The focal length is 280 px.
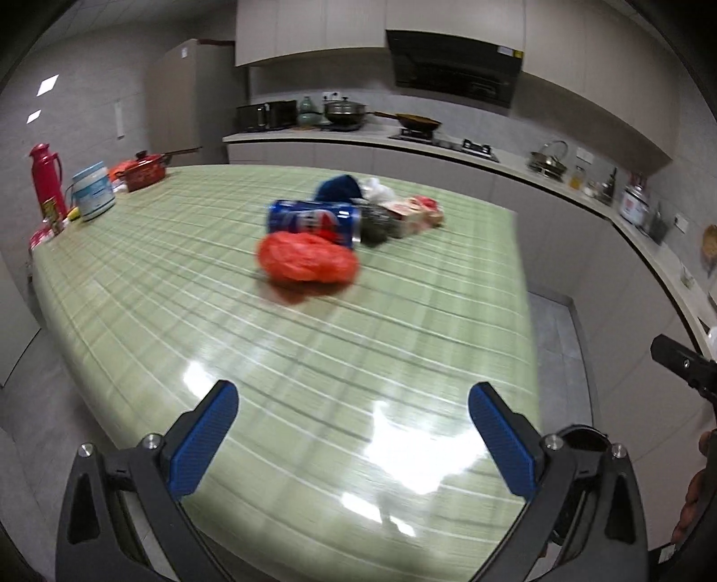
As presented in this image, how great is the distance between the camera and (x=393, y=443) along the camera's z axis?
0.558ft

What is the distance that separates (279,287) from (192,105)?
7.558 ft

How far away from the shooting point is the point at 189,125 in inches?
63.12

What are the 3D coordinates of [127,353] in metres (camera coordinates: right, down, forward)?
(-0.222, 0.047, 0.204)

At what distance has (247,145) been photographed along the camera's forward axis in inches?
71.52

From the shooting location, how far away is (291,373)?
8.25 inches

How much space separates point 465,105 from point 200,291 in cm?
217.9

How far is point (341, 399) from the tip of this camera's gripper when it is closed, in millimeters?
74

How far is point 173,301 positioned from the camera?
26.4cm

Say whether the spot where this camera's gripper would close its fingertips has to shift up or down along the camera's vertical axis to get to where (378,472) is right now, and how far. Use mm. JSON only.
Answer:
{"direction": "down", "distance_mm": 74}

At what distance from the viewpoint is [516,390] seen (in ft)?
0.652

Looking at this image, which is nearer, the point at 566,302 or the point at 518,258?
the point at 518,258

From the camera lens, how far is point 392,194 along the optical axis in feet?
1.504

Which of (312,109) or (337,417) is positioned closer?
(337,417)

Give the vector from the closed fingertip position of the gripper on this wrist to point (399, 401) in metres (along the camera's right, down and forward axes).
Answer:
(0.038, 0.037, 0.064)

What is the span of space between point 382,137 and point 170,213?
1.540 metres

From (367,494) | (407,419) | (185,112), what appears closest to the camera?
(367,494)

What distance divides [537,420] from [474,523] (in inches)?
4.15

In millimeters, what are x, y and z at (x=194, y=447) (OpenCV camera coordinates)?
(-49, 44, 68)

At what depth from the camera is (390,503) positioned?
13.7 centimetres

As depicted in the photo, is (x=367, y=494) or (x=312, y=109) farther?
(x=312, y=109)

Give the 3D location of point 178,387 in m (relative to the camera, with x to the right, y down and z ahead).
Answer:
(-0.142, 0.067, 0.187)

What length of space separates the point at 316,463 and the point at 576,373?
1.741 m

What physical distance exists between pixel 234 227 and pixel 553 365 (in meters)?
1.661

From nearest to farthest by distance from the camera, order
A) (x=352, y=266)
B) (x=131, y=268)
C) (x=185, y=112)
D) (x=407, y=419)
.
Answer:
1. (x=407, y=419)
2. (x=352, y=266)
3. (x=131, y=268)
4. (x=185, y=112)

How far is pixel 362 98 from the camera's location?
1.756 m

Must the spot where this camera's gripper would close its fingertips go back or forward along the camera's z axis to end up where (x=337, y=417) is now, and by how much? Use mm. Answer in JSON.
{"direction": "forward", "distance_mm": 54}
